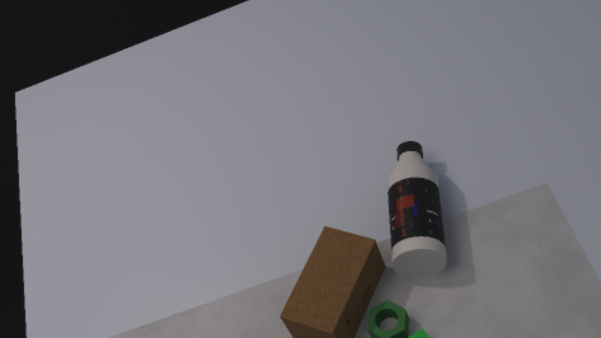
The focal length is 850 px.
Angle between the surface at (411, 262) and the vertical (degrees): 0 deg
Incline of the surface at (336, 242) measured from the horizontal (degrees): 0 deg
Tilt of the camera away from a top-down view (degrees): 40 deg
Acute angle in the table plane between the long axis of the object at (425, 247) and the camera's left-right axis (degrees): 89 deg
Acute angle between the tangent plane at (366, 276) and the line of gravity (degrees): 1 deg
